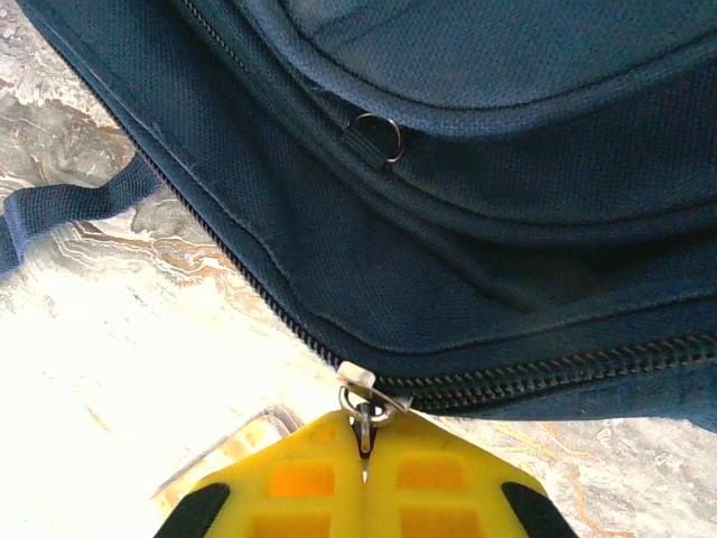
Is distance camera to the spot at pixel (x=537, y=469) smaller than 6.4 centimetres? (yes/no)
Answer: No.
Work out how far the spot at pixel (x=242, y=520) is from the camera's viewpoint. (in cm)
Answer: 5.6 centimetres.
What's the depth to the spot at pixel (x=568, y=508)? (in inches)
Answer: 5.7 inches.
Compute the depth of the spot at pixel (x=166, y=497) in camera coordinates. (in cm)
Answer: 17.7 centimetres.
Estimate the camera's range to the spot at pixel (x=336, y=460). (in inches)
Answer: 2.8 inches.
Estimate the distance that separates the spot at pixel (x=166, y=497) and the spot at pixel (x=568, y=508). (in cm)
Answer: 15.3 centimetres.
